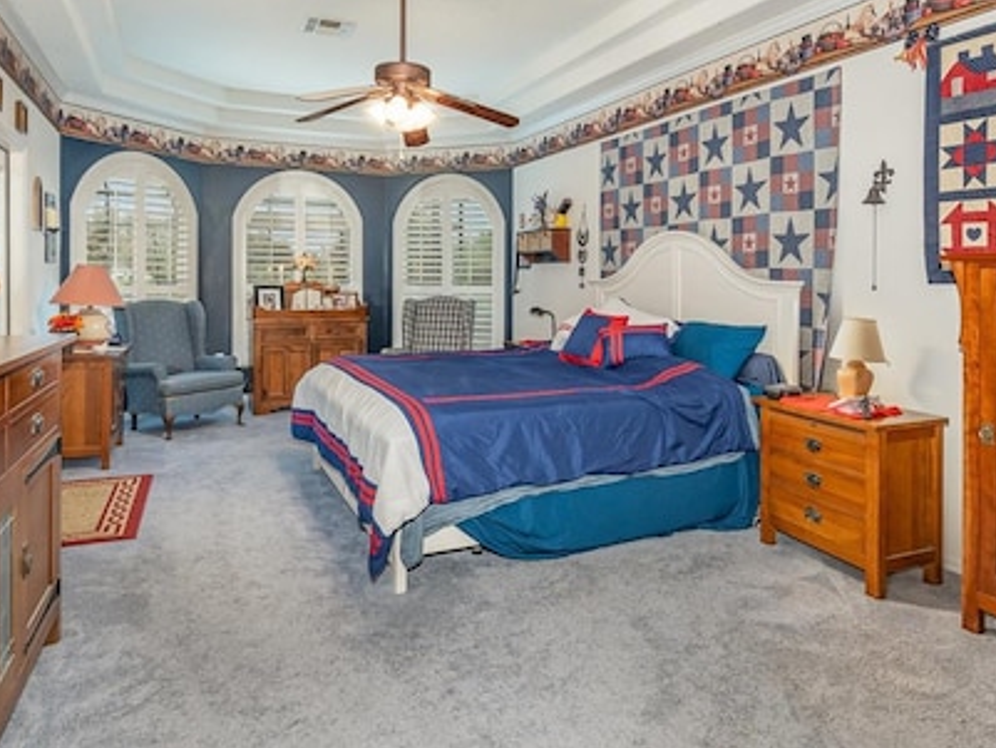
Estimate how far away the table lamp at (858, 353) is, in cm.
330.7
